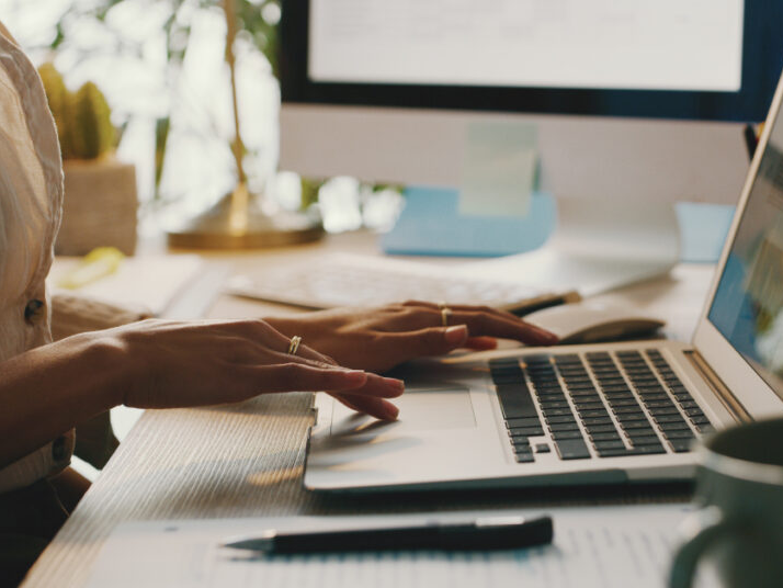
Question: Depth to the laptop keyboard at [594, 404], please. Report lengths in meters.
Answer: approximately 0.807 meters

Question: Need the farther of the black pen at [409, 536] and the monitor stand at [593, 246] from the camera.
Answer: the monitor stand

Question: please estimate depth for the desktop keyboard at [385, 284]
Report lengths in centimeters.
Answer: approximately 109.4 centimeters

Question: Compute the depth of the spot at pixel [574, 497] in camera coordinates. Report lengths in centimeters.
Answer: approximately 72.5 centimeters

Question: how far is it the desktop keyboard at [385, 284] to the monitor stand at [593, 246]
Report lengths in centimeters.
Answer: approximately 21.9 centimeters

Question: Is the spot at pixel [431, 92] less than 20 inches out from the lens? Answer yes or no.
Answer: no

